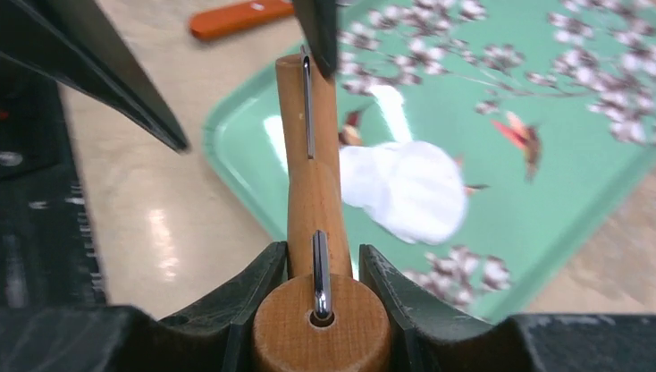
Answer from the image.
- The spot at pixel (298, 70) — depth?
- 19.1 centimetres
- What's the camera's distance to the spot at pixel (385, 221)?
- 34.5 centimetres
- At what distance from the camera does the spot at pixel (354, 4) appear?
- 40.3 centimetres
- What distance separates the spot at pixel (651, 245) from the camera?
- 35.0 centimetres
